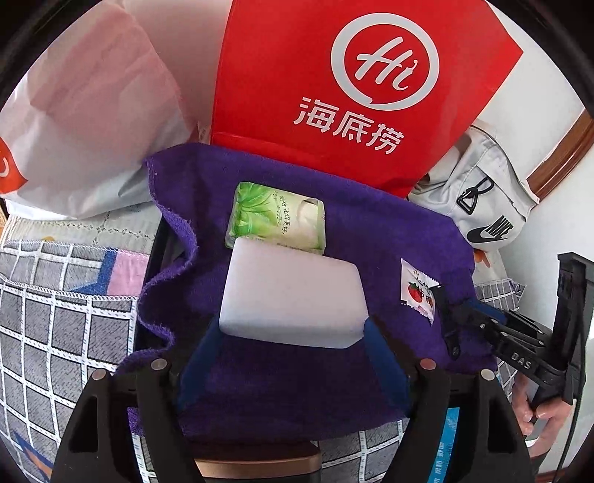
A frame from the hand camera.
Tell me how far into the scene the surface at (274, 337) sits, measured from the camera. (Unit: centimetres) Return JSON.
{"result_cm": 11.1}

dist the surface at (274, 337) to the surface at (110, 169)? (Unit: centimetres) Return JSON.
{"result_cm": 15.5}

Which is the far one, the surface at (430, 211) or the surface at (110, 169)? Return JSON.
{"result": "surface at (430, 211)"}

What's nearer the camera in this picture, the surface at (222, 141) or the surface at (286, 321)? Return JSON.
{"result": "surface at (286, 321)"}

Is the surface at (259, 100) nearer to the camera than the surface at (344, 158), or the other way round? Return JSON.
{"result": "surface at (259, 100)"}

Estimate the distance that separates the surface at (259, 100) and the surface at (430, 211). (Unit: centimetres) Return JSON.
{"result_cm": 23.2}

